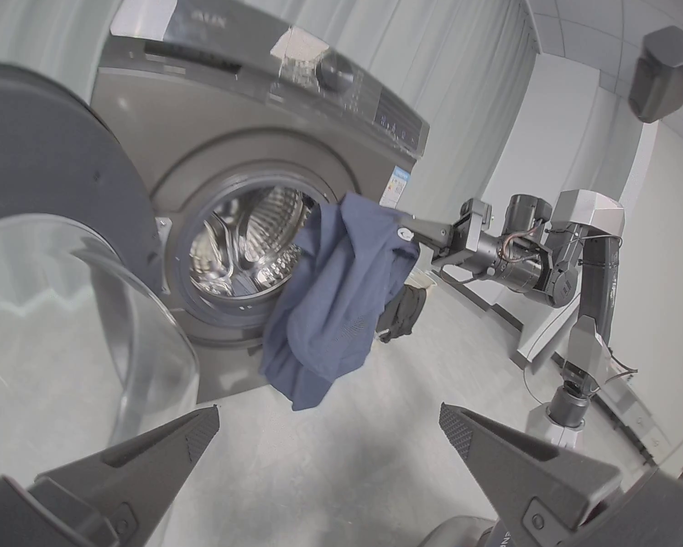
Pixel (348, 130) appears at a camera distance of 14.8 in.
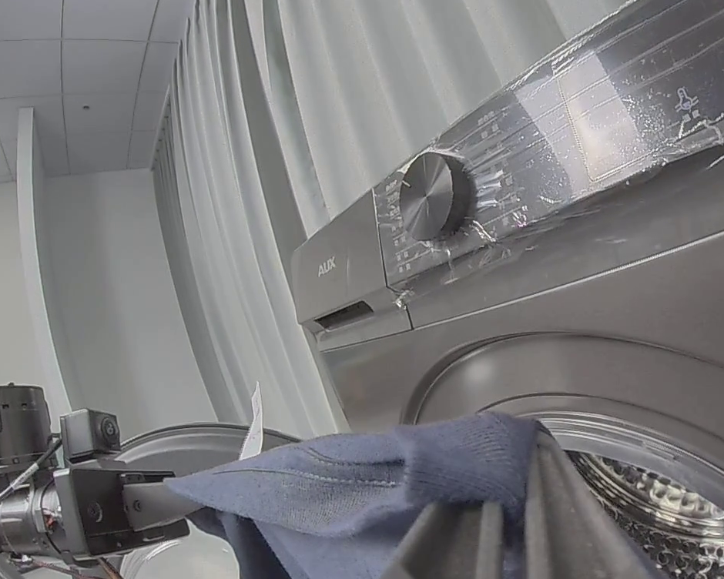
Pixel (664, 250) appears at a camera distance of 6.0 in.
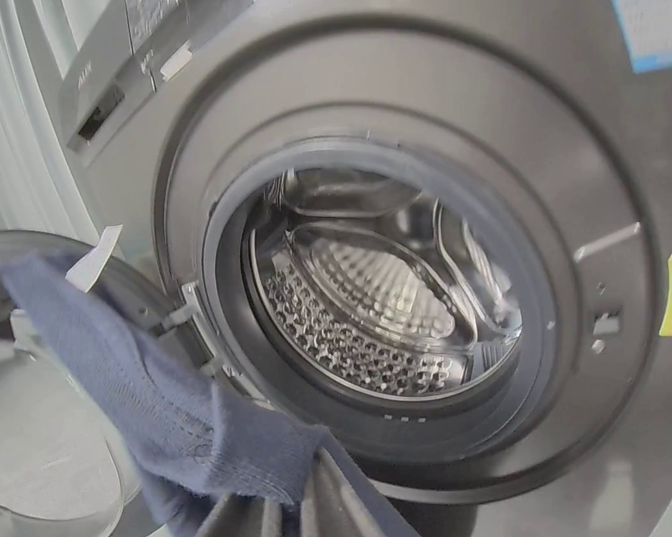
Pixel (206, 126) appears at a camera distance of 10.1 in.
